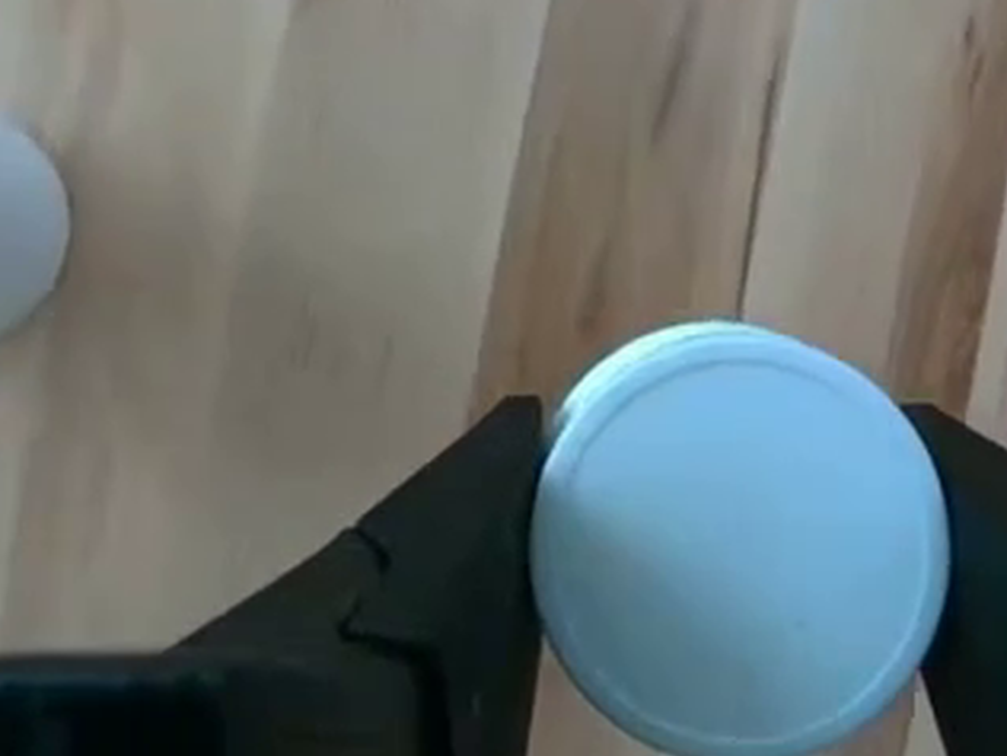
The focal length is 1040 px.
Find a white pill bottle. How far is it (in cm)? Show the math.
Pixel: (737, 534)
Opposite edges: (532, 518), (946, 573)
Span in the image = √((946 − 532)² + (573 − 518)²) = 418 px
Real span ≈ 3.4 cm
Depth = focal length × real span / span in the image = 1040 × 3.4 / 418 = 8.5 cm
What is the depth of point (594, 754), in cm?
17.9
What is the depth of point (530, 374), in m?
0.18
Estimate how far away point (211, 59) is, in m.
0.18
